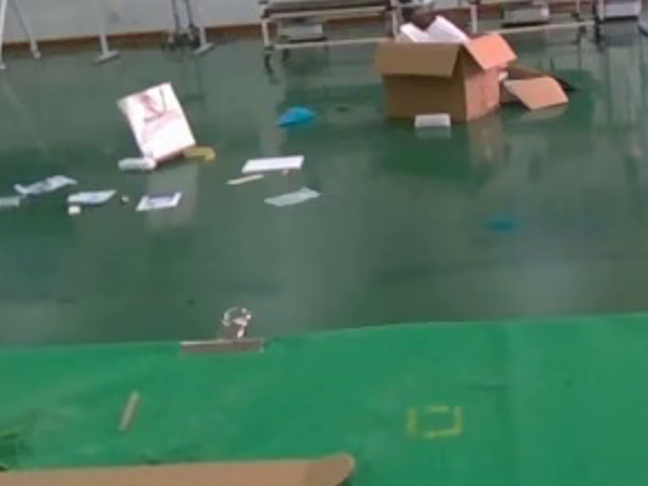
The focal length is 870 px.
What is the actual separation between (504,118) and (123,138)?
2.105m

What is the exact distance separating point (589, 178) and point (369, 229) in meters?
1.007

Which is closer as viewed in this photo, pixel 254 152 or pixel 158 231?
pixel 158 231

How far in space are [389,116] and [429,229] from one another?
1.742 metres

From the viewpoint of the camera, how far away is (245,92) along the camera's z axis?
580.7 cm

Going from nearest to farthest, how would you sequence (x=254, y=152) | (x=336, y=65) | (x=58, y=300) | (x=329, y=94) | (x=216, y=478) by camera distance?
(x=216, y=478) → (x=58, y=300) → (x=254, y=152) → (x=329, y=94) → (x=336, y=65)

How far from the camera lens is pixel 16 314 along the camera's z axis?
9.881 feet

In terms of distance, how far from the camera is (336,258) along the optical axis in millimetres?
3129

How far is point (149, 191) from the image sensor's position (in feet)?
13.329

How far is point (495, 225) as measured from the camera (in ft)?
10.652

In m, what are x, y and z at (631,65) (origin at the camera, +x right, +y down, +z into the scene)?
(2.057, -1.192, 5.565)

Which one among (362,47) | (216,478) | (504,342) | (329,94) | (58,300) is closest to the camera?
(216,478)

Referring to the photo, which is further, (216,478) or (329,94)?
(329,94)

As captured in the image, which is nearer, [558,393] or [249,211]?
[558,393]

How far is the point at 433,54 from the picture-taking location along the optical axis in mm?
4227

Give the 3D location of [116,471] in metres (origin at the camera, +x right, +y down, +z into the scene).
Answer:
(-0.138, 0.154, 0.632)

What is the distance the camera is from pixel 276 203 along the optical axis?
3751 millimetres

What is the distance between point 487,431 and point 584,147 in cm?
362.7

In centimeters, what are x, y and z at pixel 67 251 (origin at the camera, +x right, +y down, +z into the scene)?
(-95.0, 2.6, 348.3)

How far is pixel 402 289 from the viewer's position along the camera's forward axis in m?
2.835

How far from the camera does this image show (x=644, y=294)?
2607 mm

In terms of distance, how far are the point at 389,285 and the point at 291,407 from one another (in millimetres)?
2213

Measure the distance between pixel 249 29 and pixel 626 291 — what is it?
17.643ft
